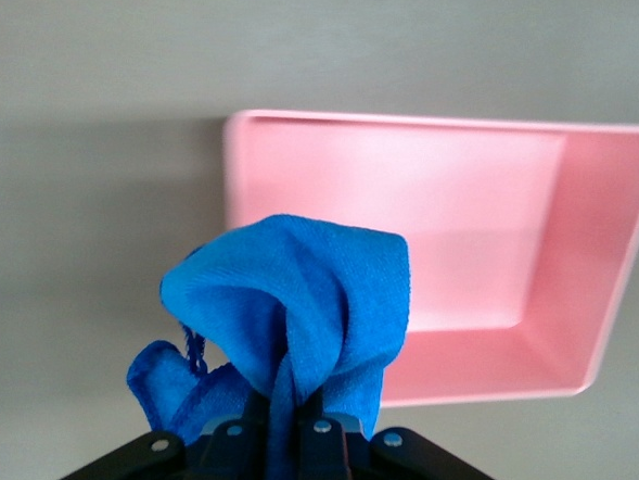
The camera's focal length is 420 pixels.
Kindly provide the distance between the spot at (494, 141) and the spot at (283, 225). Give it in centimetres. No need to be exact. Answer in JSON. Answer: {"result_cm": 30}
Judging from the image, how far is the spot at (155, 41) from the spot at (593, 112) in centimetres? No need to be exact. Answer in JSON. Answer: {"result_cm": 39}
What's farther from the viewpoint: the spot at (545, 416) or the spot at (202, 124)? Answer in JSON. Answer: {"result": "spot at (545, 416)"}
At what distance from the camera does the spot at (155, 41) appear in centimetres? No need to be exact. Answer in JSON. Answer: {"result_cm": 32}
